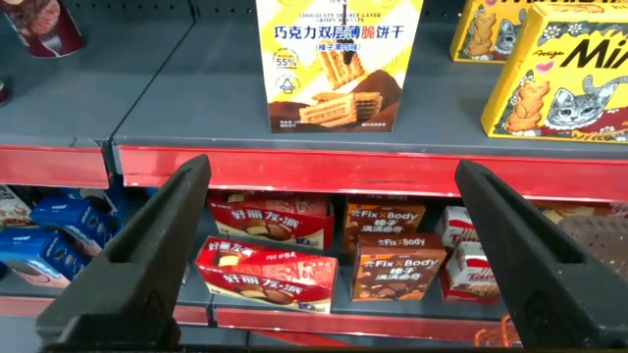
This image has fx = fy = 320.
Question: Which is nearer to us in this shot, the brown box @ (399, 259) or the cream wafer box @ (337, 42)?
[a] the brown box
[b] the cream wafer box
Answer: [b]

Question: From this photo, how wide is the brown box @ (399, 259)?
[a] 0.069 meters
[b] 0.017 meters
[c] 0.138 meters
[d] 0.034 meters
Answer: [c]

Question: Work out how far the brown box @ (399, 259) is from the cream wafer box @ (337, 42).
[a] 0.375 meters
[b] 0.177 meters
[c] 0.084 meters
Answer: [a]

